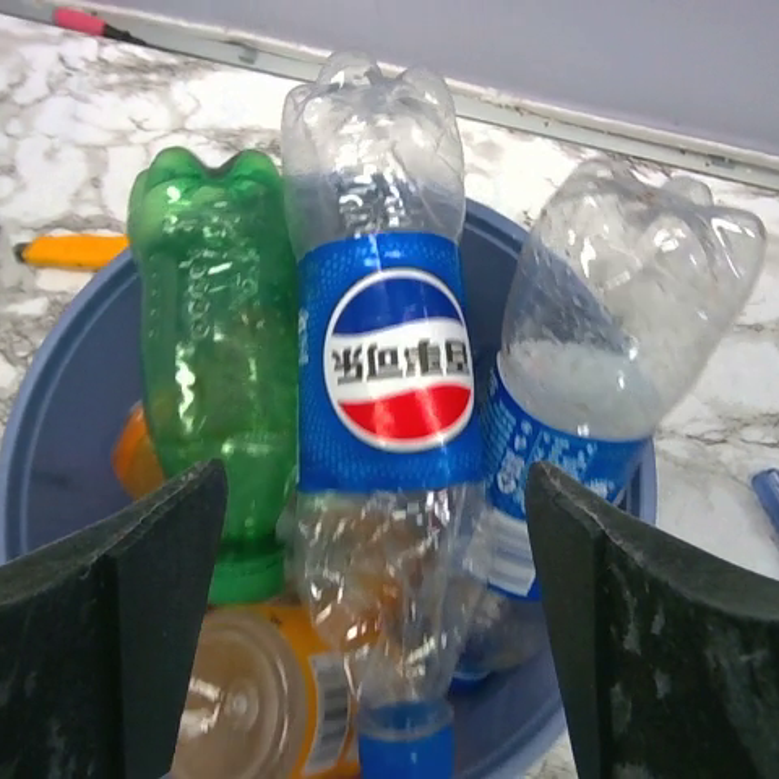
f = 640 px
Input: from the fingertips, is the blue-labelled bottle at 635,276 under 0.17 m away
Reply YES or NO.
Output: YES
